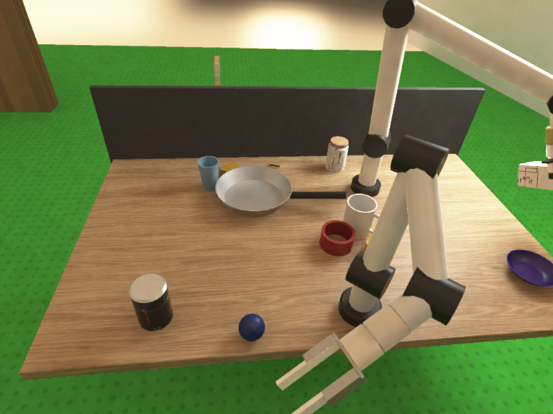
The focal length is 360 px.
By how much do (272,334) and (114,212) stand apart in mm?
607

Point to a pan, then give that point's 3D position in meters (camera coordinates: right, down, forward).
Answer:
(260, 191), at (-0.051, -0.051, 1.175)

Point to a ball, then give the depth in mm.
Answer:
(251, 327), 737 mm

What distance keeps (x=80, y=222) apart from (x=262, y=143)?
1366 millimetres

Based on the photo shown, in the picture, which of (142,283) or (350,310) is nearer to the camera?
(142,283)

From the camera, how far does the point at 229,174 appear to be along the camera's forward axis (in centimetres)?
118.4

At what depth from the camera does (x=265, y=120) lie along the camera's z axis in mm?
1252

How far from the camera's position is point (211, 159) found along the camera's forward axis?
115.3 cm

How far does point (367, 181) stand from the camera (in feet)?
3.81

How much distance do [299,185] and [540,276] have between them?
0.72 metres

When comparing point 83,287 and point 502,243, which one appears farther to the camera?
point 502,243

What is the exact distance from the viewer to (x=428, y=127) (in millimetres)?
1345

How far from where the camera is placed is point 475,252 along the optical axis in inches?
39.84

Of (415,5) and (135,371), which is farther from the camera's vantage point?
(135,371)

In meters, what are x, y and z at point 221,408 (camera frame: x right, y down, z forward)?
(-0.205, 0.753, 1.346)

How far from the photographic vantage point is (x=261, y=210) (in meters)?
1.04

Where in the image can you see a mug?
[359,217]

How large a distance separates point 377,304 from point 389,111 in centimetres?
53.8

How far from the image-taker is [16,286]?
1.72 metres

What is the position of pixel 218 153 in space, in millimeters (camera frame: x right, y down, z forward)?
(-211, -196, 1316)

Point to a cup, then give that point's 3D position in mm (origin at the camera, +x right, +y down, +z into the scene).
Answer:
(209, 172), at (-209, -106, 1115)
